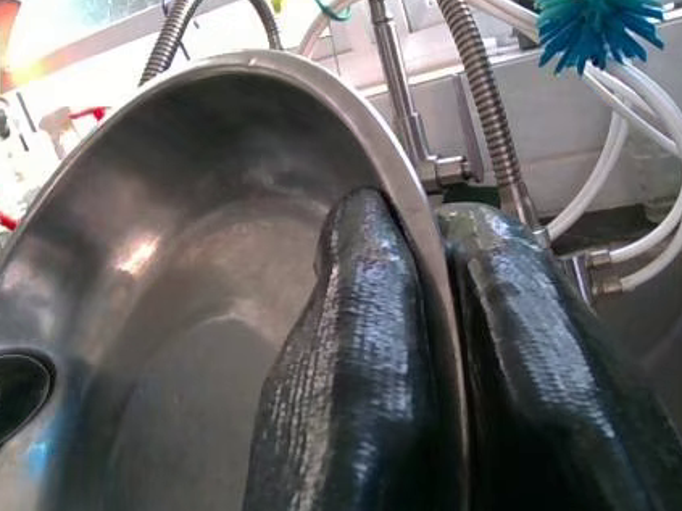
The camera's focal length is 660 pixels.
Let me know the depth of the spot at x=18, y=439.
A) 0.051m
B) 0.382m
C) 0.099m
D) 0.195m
D) 0.195m
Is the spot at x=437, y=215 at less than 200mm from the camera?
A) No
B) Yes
B) Yes
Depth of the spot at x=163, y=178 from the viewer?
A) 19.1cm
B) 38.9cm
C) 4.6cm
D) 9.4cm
A) 19.1cm
